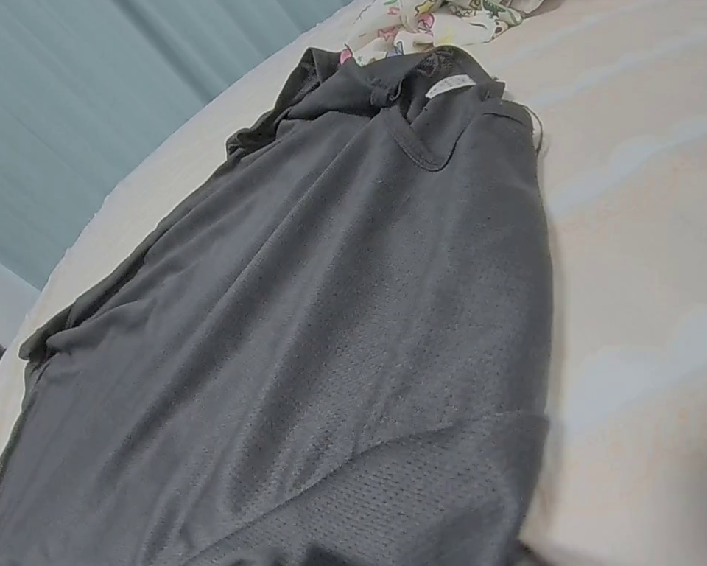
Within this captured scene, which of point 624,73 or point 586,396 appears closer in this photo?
point 586,396

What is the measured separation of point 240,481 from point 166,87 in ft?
5.985

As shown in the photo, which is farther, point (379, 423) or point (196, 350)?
point (196, 350)

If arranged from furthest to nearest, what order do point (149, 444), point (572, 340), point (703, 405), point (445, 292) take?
point (149, 444), point (445, 292), point (572, 340), point (703, 405)

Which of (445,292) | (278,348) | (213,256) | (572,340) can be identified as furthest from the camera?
(213,256)

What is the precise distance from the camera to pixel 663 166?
0.114m

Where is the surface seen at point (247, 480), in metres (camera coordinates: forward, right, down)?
(0.122, -0.039, 0.069)

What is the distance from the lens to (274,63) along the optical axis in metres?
0.933

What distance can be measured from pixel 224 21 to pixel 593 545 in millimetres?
1785

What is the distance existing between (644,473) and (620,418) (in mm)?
14

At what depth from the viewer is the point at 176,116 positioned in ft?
5.237

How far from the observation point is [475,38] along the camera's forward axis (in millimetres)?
282

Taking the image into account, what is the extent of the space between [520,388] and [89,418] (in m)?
0.318

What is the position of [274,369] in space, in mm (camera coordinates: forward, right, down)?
(139, -30, 32)

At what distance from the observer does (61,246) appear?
6.484 ft

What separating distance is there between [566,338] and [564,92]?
14.8 centimetres

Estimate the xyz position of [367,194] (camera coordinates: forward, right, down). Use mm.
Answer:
(182, 6, -42)

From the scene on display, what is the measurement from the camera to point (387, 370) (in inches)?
4.70

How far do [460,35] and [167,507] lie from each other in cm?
37.7

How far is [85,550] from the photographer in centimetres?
15.4

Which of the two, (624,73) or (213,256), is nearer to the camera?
(624,73)

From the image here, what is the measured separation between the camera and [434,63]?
23.2cm

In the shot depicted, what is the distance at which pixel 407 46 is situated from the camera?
32.1cm
